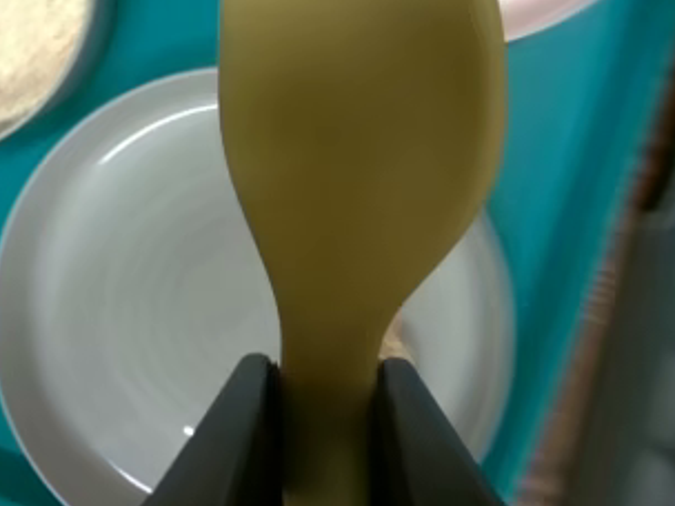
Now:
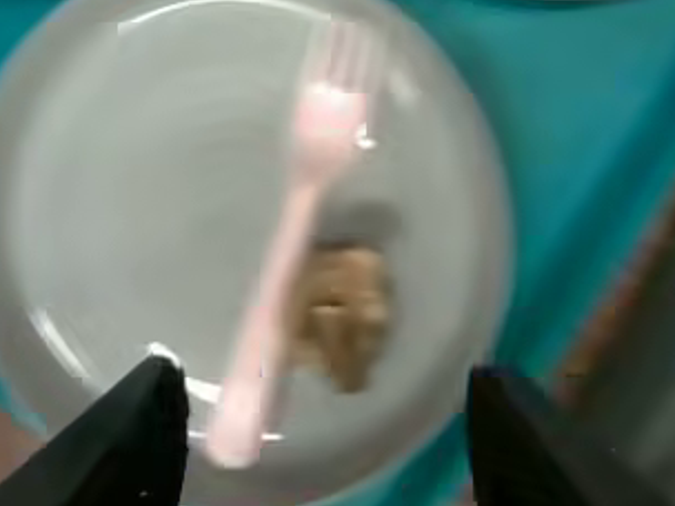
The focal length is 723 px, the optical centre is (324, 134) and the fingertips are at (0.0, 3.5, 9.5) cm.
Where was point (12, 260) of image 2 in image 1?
[54, 399]
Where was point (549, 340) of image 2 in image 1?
[555, 338]
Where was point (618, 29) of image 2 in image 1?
[544, 55]
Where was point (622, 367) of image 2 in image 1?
[621, 347]
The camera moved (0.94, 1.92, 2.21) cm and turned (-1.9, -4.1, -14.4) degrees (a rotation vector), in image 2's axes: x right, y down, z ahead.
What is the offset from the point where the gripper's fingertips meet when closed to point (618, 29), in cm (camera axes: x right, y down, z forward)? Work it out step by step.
Same point in image 1: (544, 55)
Lens distortion: small
Corrected for the turn = (544, 55) rotated by (1.9, 4.1, 14.4) degrees = (618, 94)
Disparity in y = 94 - 29 = 65 px
Pixels from centre = 94 - 134 = -40 px
Depth = (focal length * move down - pixels from centre * move ahead) / disparity = (723 * 1.92 - (-40) * 2.21) / 65 = (1388.16 - (-88.4)) / 65 = 1476.56 / 65 = 22.7 cm
Right of the camera = (x - centre x) * depth / focal length = (618 - 324) * 22.7 / 723 = 9.2 cm
Down from the camera = (y - centre y) * depth / focal length = (29 - 134) * 22.7 / 723 = -3.3 cm
From the fingertips = (right, down, depth) - fingertips = (9.2, -3.3, 22.7) - (0.0, 3.5, 9.5) = (9.2, -6.8, 13.2) cm
If I closed now, would that point be between the fingertips? no
